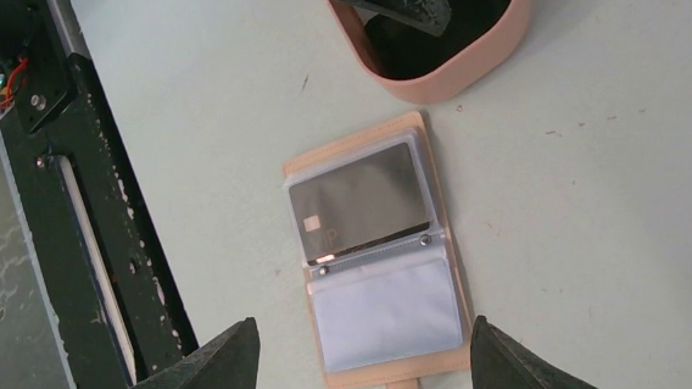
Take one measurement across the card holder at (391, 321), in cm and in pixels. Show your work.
True size ≈ 10.0 cm
Edge pixels: (304, 282), (454, 248)
Size in pixels = √((454 - 304)² + (282 - 248)²) = 154 px
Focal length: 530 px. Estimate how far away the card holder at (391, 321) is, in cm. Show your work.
Distance from the camera = focal length × true size / size in pixels = 530 × 10.0 / 154 = 34.4 cm
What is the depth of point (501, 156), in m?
0.30
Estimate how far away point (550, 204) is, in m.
0.29
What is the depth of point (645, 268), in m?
0.27
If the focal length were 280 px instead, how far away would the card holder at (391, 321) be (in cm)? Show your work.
Distance from the camera = focal length × true size / size in pixels = 280 × 10.0 / 154 = 18.2 cm
